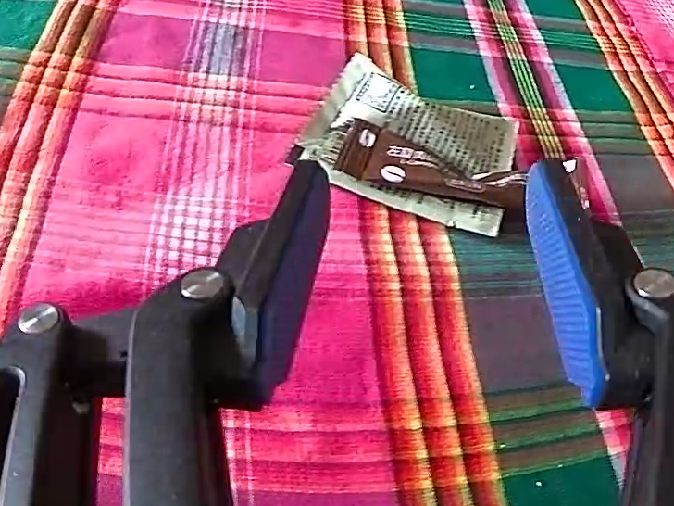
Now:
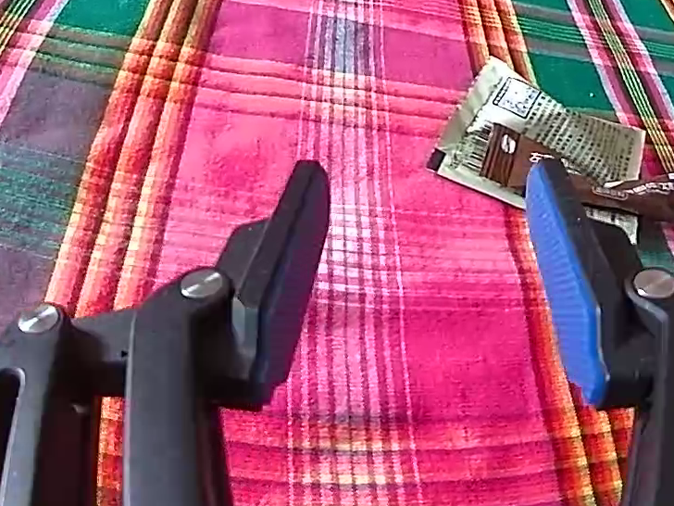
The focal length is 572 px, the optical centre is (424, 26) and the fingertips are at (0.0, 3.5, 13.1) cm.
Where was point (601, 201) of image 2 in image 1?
[459, 194]
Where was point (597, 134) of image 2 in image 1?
[461, 126]
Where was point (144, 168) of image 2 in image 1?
[32, 166]
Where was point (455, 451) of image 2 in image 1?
[287, 433]
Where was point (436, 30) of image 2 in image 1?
[316, 30]
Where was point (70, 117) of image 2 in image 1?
out of view
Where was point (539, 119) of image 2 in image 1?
[398, 112]
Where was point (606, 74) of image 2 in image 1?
[493, 66]
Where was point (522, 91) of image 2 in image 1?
[383, 86]
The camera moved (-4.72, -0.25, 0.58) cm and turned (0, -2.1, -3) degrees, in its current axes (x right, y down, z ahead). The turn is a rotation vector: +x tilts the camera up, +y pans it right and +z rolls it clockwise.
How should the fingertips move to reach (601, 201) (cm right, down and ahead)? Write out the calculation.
In image 1: (459, 194)
Lens distortion: too large to triangulate
Estimated depth ≈ 19.2 cm
Right of the camera ≈ 6.4 cm
Down from the camera ≈ 6.3 cm
Offset = (right, down, depth) − fingertips = (6.4, 6.3, 19.2) − (0.0, 3.5, 13.1) = (6.4, 2.8, 6.1) cm
Between the fingers? no
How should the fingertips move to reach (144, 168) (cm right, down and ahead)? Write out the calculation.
In image 1: (32, 166)
Lens distortion: too large to triangulate
Estimated depth ≈ 16.5 cm
Right of the camera ≈ -9.1 cm
Down from the camera ≈ 4.6 cm
Offset = (right, down, depth) − fingertips = (-9.1, 4.6, 16.5) − (0.0, 3.5, 13.1) = (-9.1, 1.1, 3.4) cm
Between the fingers? no
